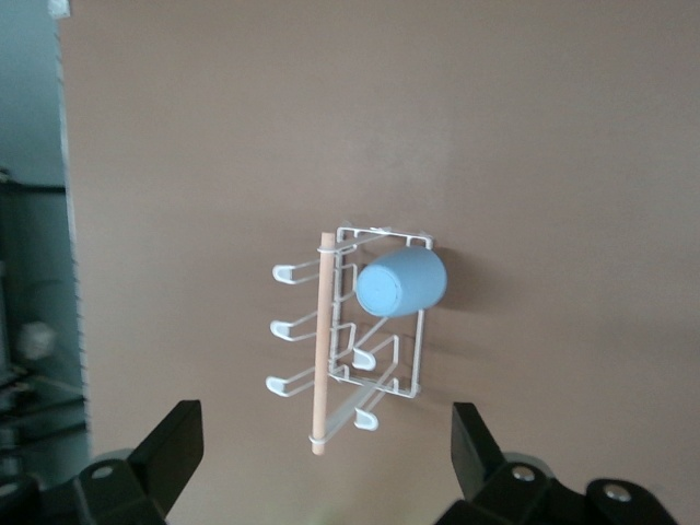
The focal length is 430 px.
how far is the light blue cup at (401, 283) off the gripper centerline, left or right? 5.8 centimetres to the right.
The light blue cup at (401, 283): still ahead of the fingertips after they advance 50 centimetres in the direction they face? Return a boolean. False
